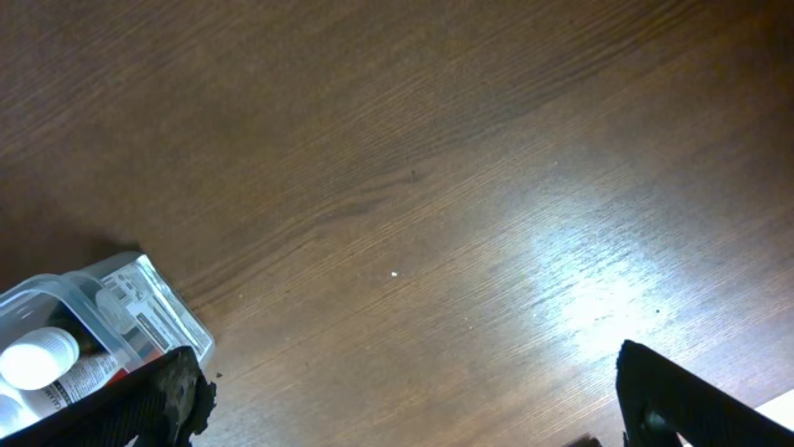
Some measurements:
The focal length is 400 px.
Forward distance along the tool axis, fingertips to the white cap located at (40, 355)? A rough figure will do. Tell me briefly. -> 97 millimetres along the approach axis.
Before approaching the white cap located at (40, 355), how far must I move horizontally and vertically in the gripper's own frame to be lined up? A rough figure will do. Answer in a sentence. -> It's 196 millimetres left and 88 millimetres down in the gripper's frame.
